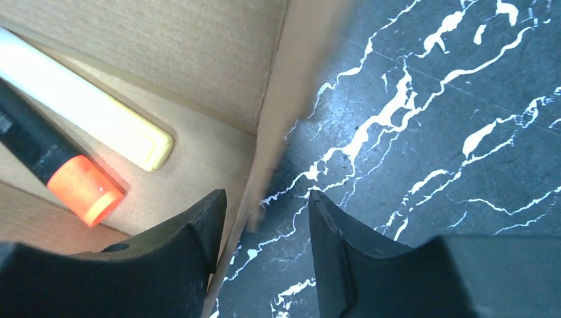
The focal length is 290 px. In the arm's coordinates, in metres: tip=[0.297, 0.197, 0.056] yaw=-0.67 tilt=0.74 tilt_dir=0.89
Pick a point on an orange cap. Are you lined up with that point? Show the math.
Orange cap: pixel (79, 185)
Where the gripper would land if it went straight down: (267, 181)
Error right in the image ≈ -0.104 m
Error up in the image ≈ 0.004 m
Image right, in the arm's axes = (cos(yaw), sin(yaw)) = (cos(-0.67), sin(-0.67)) = (0.784, -0.621)
Image up, in the arm's axes = (-sin(yaw), cos(yaw)) = (0.621, 0.784)
Move = error right × image right + error up × image up = -0.104 × (0.784, -0.621) + 0.004 × (0.621, 0.784) = (-0.079, 0.068) m
Target = tip + move = (0.297, 0.197) + (-0.079, 0.068) = (0.218, 0.265) m
Length of the move = √((-0.079)² + 0.068²) = 0.104 m
Lined up (within 0.02 m)? 0.104 ≥ 0.02, so no
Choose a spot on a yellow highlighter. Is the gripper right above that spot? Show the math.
Yellow highlighter: pixel (125, 132)
Where the gripper would land if it went straight down: (267, 181)
Error right in the image ≈ -0.082 m
Error up in the image ≈ 0.033 m
Image right, in the arm's axes = (cos(yaw), sin(yaw)) = (cos(-0.67), sin(-0.67)) = (0.784, -0.621)
Image up, in the arm's axes = (-sin(yaw), cos(yaw)) = (0.621, 0.784)
Move = error right × image right + error up × image up = -0.082 × (0.784, -0.621) + 0.033 × (0.621, 0.784) = (-0.044, 0.077) m
Target = tip + move = (0.297, 0.197) + (-0.044, 0.077) = (0.253, 0.274) m
Length of the move = √((-0.044)² + 0.077²) = 0.089 m
Lined up (within 0.02 m)? 0.089 ≥ 0.02, so no
